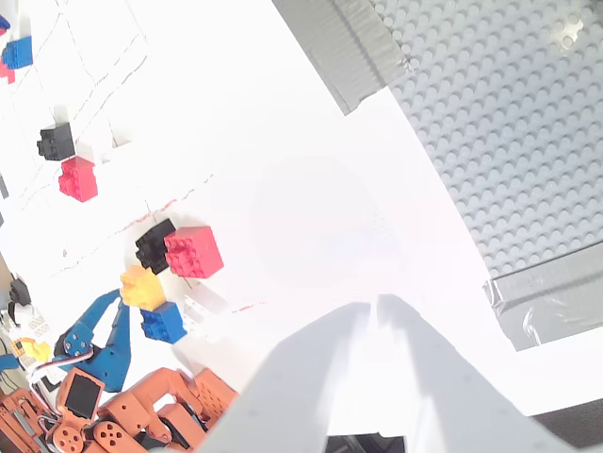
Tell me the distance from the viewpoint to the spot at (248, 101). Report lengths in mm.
303 millimetres

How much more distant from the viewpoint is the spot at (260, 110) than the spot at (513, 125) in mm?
76 millimetres

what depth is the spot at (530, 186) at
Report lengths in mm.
229 millimetres

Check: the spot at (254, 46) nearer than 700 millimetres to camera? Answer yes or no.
yes

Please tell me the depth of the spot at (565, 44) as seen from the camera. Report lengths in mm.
194 millimetres

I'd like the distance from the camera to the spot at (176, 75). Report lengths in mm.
328 millimetres

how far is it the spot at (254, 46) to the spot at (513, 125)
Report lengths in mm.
154 millimetres

